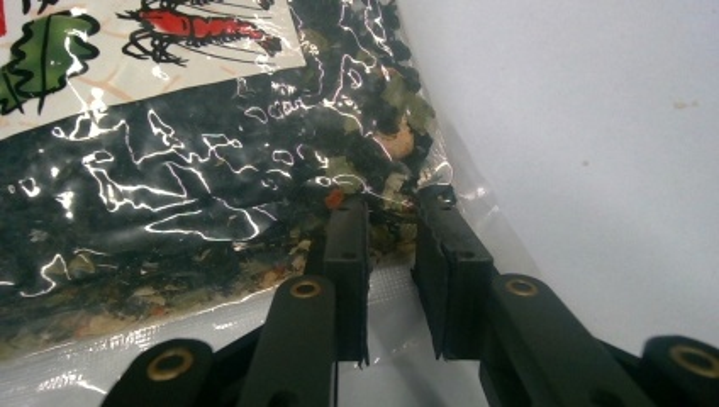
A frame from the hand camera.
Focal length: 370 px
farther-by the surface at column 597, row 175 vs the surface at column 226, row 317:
3 cm
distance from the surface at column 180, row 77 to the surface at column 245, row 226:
4 cm
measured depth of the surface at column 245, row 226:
9 cm
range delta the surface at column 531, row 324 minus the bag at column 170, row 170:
-3 cm
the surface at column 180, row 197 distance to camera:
9 cm
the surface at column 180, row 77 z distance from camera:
9 cm
